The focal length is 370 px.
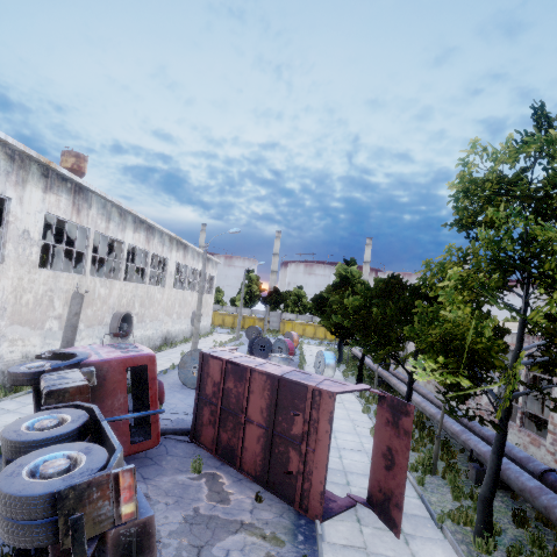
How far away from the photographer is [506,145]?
887 centimetres

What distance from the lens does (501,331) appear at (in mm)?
14520

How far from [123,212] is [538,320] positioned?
21760mm

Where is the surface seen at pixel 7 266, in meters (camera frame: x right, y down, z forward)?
(-10.92, -0.44, 13.97)

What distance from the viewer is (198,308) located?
27027 millimetres

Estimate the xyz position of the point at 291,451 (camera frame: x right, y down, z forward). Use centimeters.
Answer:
(29, 445, 934)

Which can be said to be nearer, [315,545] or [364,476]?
[315,545]

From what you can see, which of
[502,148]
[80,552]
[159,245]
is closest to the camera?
[80,552]

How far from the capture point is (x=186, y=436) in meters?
12.6

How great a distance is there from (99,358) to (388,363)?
11.6m

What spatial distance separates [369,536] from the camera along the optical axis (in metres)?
8.43

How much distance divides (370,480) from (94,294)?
17.5m

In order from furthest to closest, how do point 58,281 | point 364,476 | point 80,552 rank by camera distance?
point 58,281
point 364,476
point 80,552

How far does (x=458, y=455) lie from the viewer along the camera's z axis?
15.0 metres

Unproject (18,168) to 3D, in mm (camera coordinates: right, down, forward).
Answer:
(-10482, -4401, 14208)

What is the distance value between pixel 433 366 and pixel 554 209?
418 centimetres

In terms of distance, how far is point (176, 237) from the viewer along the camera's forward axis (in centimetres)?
3224

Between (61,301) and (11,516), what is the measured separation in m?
16.0

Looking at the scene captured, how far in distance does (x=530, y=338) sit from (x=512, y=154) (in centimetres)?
1034

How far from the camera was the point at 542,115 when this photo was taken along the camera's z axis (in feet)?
31.1

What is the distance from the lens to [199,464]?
408 inches

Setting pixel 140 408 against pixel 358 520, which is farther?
pixel 140 408

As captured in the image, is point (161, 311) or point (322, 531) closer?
point (322, 531)
